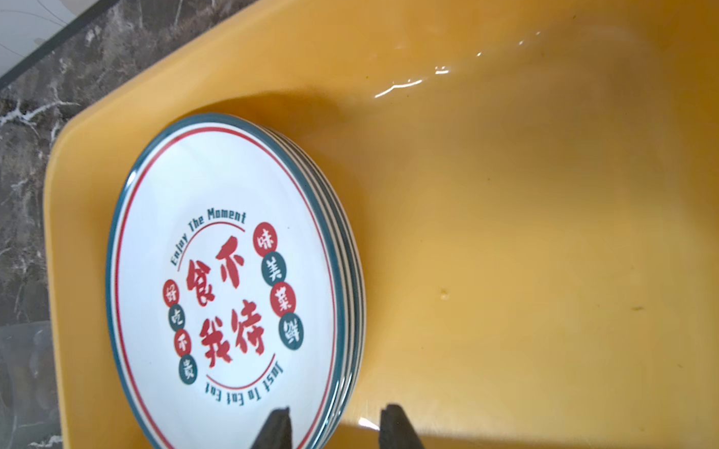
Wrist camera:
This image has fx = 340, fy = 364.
Which one is deeper in the image, point (10,237) or point (387,208)? Answer in a sentence. Point (10,237), it's more distant.
What distance is there between point (388,363) and point (387,208)? Answer in a sentence. It's about 79mm.
Okay, point (388,363) versus point (25,169): which one's closer to the camera? Answer in a sentence. Point (388,363) is closer.
